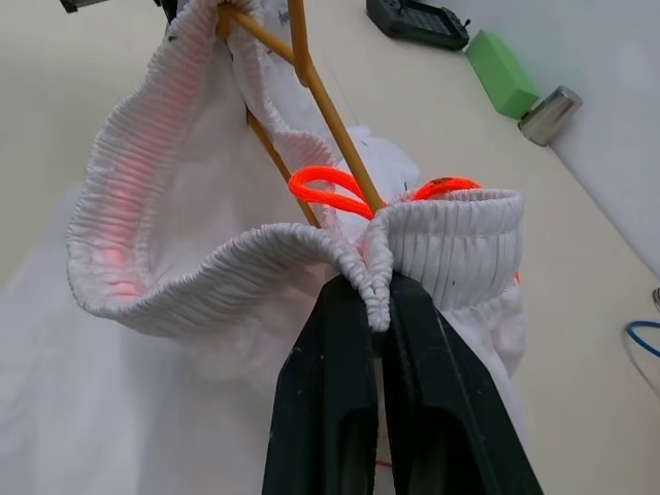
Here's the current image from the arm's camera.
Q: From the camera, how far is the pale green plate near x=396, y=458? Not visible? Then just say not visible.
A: not visible
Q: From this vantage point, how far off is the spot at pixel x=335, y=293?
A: approximately 3.0 in
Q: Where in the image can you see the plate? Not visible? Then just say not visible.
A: not visible
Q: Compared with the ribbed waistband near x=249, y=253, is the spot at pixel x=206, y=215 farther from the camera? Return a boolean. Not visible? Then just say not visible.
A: true
